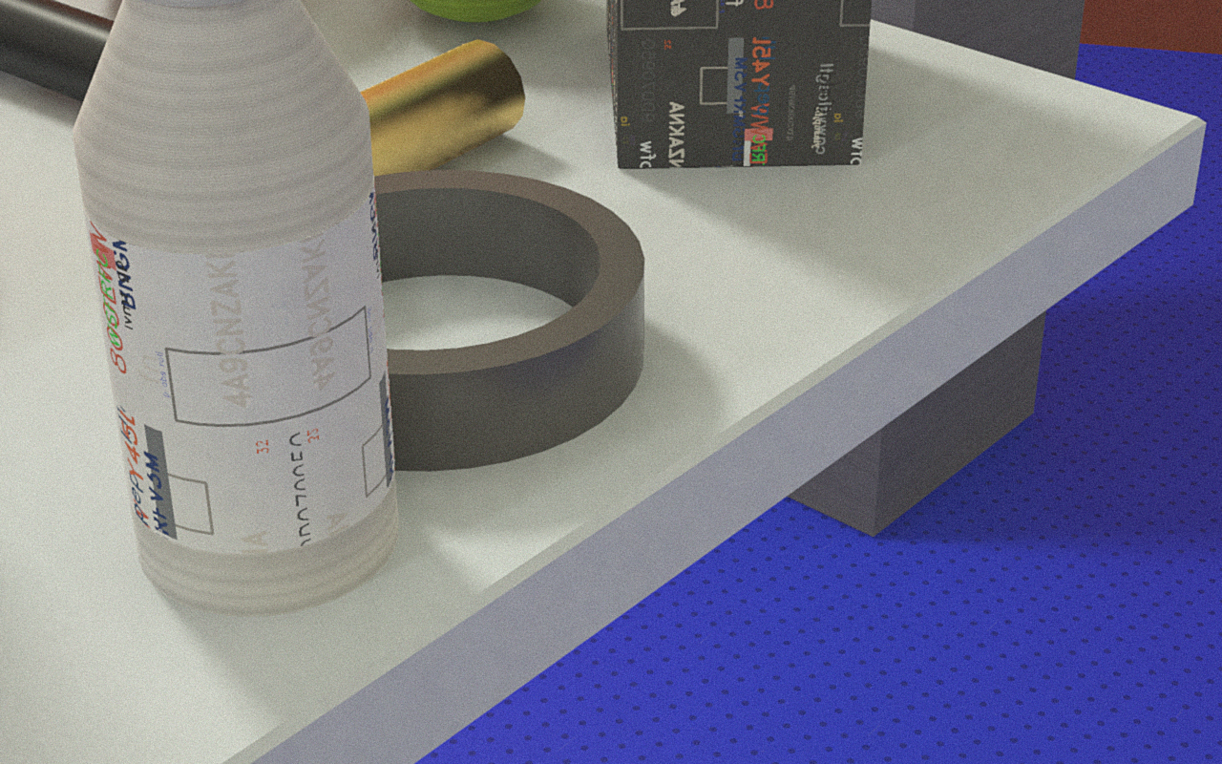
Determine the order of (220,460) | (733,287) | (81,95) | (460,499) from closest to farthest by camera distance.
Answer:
(220,460) < (460,499) < (733,287) < (81,95)

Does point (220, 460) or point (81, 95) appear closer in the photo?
point (220, 460)

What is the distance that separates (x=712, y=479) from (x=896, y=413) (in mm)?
75

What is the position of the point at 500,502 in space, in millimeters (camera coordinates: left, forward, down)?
(23, 421, 25)

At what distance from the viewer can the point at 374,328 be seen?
0.379 meters

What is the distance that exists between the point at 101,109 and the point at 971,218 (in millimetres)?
255

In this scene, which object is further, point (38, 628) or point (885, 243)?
point (885, 243)

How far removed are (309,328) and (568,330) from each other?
3.31 inches

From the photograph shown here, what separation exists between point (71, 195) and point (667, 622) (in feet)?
4.268

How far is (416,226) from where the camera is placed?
0.496 m

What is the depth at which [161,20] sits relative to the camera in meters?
0.340

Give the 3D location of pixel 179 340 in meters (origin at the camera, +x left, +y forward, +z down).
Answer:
(0.076, 0.358, -0.007)

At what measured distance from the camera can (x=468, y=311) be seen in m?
0.489

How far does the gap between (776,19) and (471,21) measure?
138 millimetres

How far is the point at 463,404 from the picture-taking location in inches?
16.67

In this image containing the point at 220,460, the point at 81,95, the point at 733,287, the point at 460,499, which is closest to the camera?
the point at 220,460

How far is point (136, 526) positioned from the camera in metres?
0.395

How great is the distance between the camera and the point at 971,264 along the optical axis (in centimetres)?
50.8

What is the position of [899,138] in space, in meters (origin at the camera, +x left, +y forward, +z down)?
(-0.081, 0.570, -0.068)

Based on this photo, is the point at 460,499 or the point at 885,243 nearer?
the point at 460,499

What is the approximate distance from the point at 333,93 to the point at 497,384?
0.293 ft

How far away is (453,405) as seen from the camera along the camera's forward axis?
1.388ft

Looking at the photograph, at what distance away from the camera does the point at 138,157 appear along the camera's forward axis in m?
0.343
